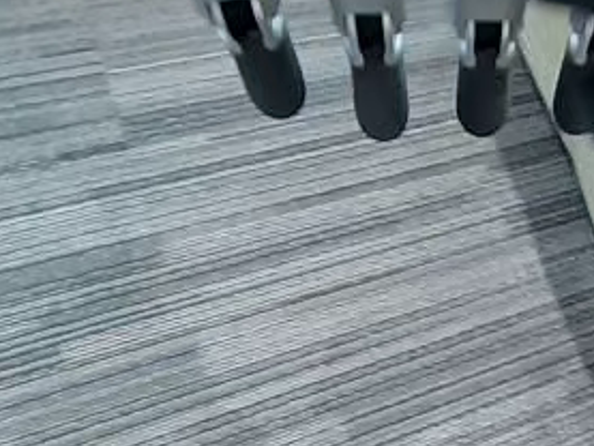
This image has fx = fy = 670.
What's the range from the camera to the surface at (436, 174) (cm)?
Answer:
It's 67.2 cm away.
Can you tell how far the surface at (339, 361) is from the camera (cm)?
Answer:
Around 61.0 cm.
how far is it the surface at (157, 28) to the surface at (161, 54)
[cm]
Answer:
Estimated: 2.8 cm.
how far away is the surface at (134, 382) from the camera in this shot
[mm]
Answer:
The camera is 608 mm from the surface at (134, 382).
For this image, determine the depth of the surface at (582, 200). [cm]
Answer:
About 66.6 cm from the camera.
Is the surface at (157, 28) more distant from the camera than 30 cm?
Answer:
yes
